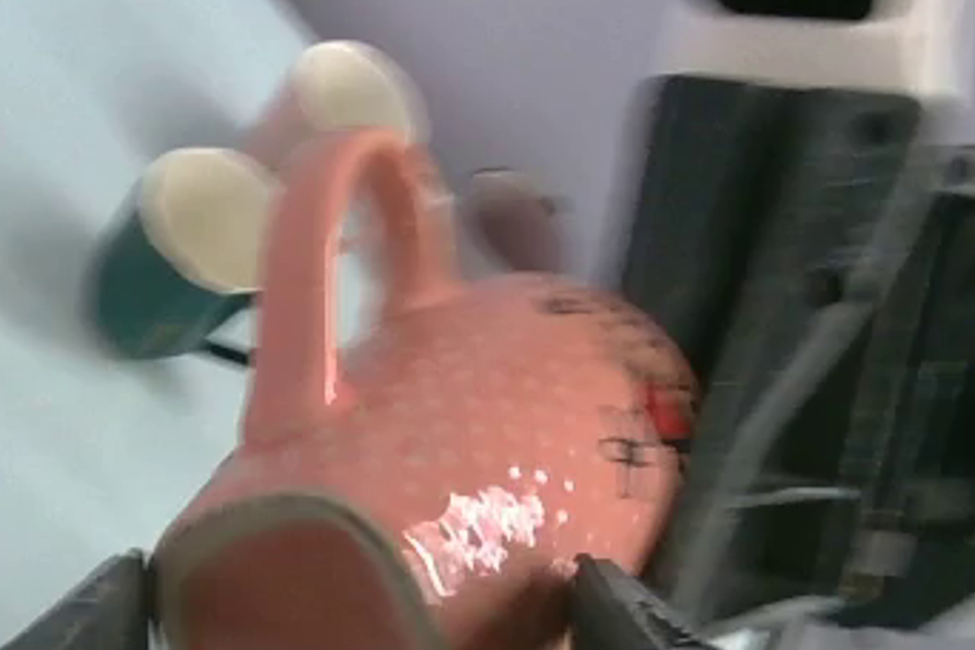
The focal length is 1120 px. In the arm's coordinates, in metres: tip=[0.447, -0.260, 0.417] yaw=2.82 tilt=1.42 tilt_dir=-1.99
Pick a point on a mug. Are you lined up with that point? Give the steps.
Mug: pixel (360, 583)
Where the gripper would land if lowered straight down: (358, 571)
Offset right in the picture ≈ -0.010 m
Offset up in the picture ≈ -0.009 m
Picture right, in the arm's axes = (cos(yaw), sin(yaw)) = (cos(2.82), sin(2.82)) = (-0.949, 0.316)
Picture up, in the arm's axes = (-sin(yaw), cos(yaw)) = (-0.316, -0.949)
Move = offset right × picture right + offset up × picture up = -0.010 × (-0.949, 0.316) + (-0.009) × (-0.316, -0.949) = (0.012, 0.005) m
Target = tip + move = (0.447, -0.260) + (0.012, 0.005) = (0.459, -0.255) m
Distance to move = √(0.012² + 0.005²) = 0.013 m
Lined up (within 0.02 m)? 0.013 < 0.02, so yes
